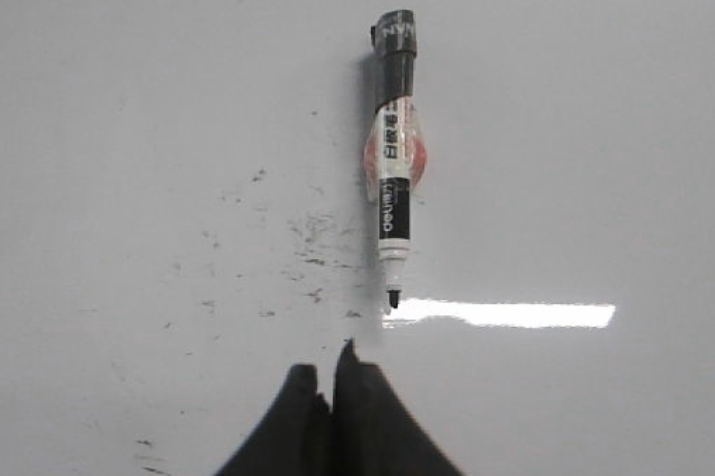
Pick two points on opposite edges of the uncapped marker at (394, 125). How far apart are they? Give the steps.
Actual size ≈ 13.5 cm
Edges: (394, 11), (394, 309)
Size in the image = 309 - 11 = 298 px
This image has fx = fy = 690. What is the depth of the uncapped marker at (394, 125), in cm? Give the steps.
Distance from the camera = focal length · actual size / size in the image = 690 · 13.5 / 298 = 31.3 cm
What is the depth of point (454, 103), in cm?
34.2
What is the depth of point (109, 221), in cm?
33.4
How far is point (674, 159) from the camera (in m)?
0.337
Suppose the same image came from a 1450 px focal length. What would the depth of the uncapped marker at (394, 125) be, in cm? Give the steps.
Distance from the camera = focal length · actual size / size in the image = 1450 · 13.5 / 298 = 65.7 cm
